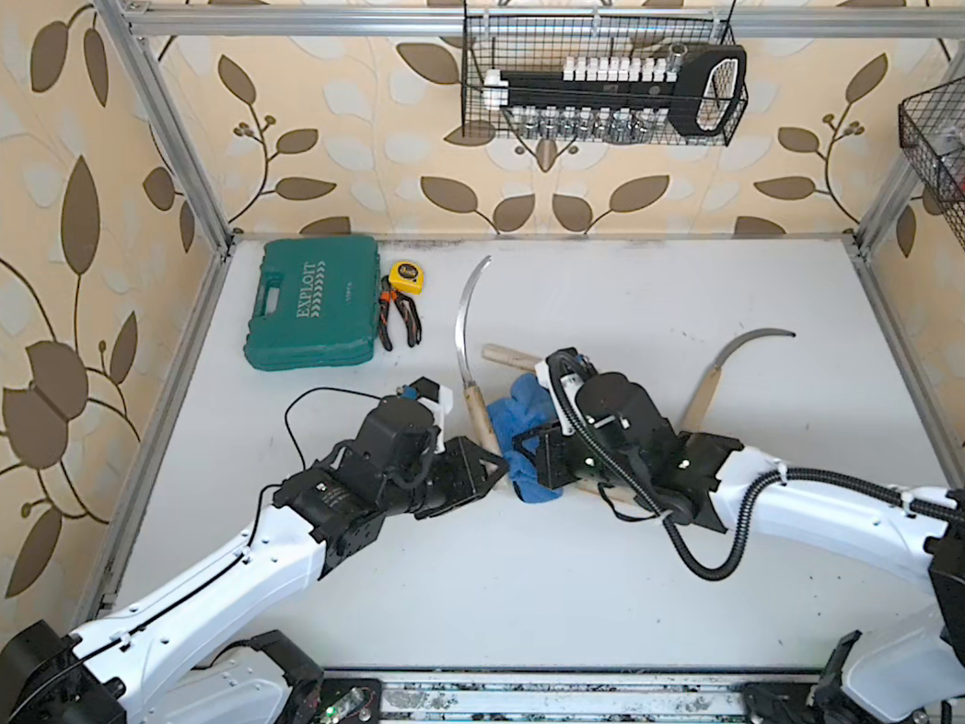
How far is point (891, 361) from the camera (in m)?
1.071
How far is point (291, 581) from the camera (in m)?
0.543
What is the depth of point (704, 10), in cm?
93.1
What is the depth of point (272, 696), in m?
0.622
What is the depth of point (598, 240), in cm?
124.0
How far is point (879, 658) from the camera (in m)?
0.594
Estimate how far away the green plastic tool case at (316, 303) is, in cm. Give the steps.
True size ≈ 21.2 cm
Edge pixels: (252, 303), (379, 303)
Size in pixels = 379 − 252 = 127 px
Focal length ≈ 680 px
Depth = focal length × true size ÷ size in pixels = 680 × 21.2 ÷ 127 = 113.5 cm
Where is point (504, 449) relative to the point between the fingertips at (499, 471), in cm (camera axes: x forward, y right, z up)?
0.5, 0.5, 2.4
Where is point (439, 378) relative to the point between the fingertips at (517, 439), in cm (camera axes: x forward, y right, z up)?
-5.1, -9.0, 8.1
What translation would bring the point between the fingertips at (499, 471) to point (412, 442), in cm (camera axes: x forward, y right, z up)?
-17.3, -8.1, 6.9
